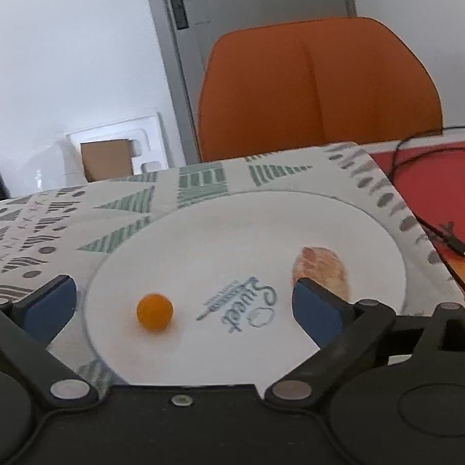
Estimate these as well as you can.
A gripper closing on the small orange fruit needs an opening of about 0.025 m.
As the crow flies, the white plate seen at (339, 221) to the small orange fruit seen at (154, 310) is 0.148 m.
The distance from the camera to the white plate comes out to 0.265 m.
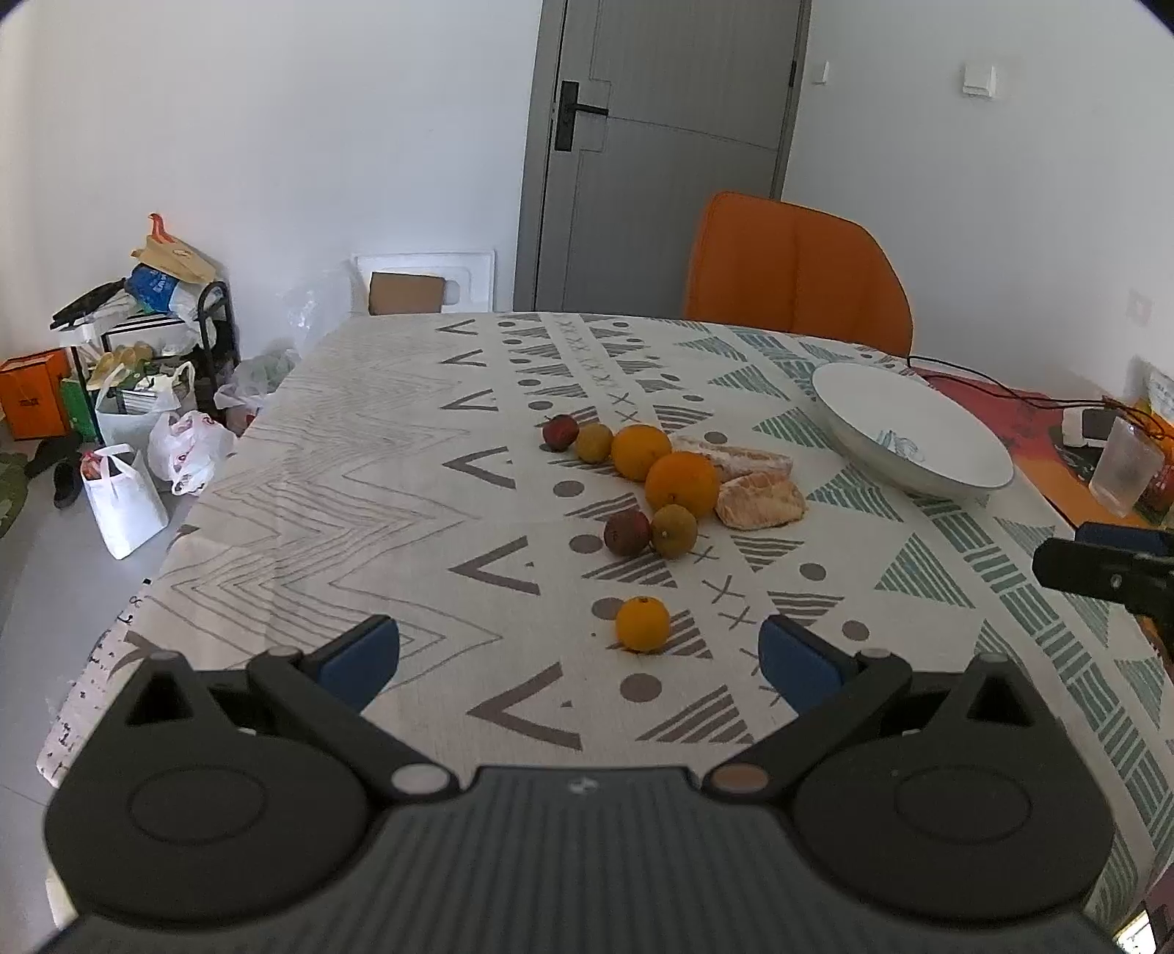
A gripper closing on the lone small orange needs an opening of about 0.025 m.
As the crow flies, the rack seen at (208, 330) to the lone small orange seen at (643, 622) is 1.770 m.
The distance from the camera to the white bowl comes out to 0.443 m.
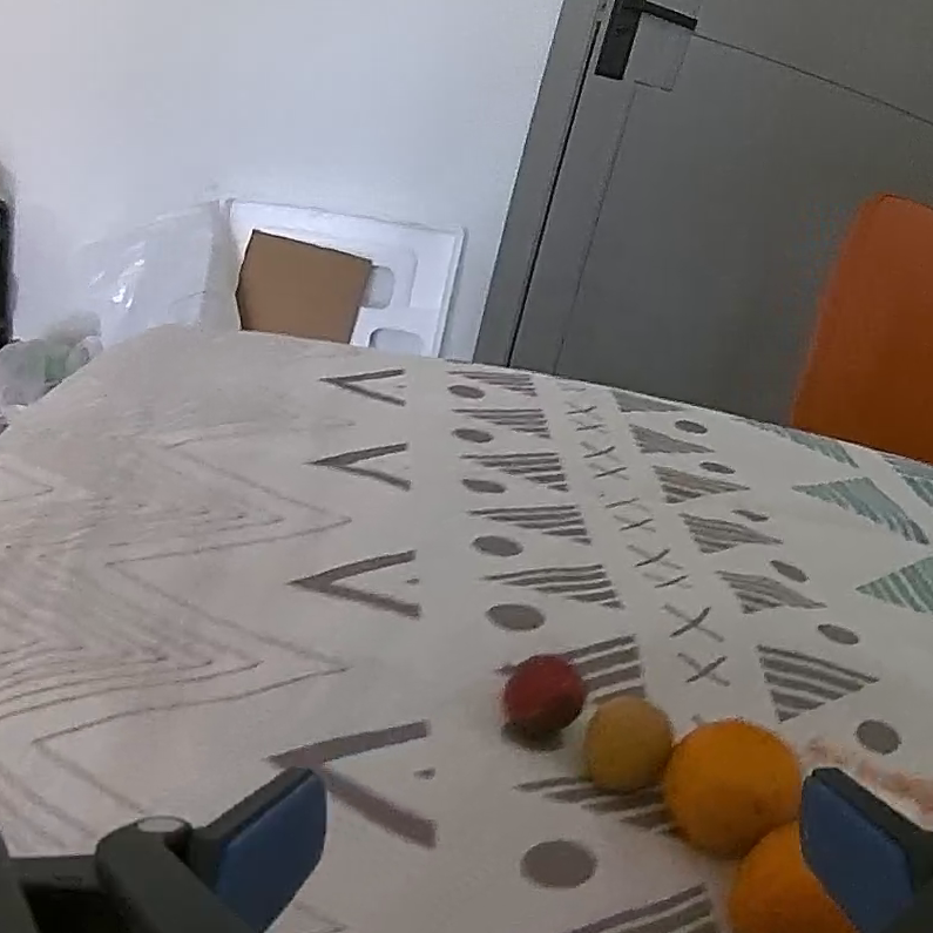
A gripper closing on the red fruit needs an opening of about 0.025 m.
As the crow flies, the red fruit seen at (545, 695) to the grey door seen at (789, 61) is 1.595 m.
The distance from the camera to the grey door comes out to 1.411 m.
